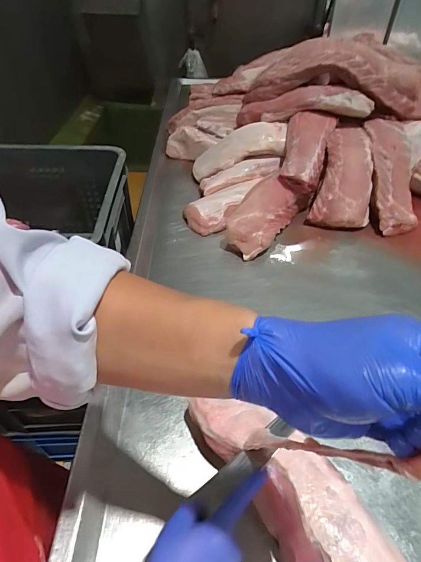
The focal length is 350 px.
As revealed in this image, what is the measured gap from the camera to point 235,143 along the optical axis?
1.01 m

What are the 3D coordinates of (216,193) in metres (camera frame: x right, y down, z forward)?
(0.016, -0.237, 0.935)

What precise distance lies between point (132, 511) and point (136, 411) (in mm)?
133

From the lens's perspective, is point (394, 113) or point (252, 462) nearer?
point (252, 462)

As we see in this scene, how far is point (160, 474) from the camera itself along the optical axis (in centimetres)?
47.5

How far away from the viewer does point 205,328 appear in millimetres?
222

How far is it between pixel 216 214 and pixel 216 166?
22.0cm

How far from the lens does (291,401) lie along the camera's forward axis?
0.666 feet

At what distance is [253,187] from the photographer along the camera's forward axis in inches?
36.17

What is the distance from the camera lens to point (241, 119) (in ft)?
3.38

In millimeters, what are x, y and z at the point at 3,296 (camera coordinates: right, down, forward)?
(-140, 10, 234)

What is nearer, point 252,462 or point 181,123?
point 252,462

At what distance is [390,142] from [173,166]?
2.123 ft

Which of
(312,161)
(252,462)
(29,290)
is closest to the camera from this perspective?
(29,290)

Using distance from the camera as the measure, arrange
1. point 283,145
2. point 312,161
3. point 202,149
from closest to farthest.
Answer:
point 312,161, point 283,145, point 202,149

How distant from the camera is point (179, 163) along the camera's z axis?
1.15 m

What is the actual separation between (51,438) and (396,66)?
4.906ft

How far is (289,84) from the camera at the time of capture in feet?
3.22

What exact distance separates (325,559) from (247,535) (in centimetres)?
10.1

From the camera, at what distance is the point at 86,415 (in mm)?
504

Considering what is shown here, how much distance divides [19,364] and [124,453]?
0.28 m

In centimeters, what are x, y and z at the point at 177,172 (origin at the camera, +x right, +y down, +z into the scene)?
(-10.8, -35.4, 113.0)

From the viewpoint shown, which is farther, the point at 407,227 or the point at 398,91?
the point at 398,91
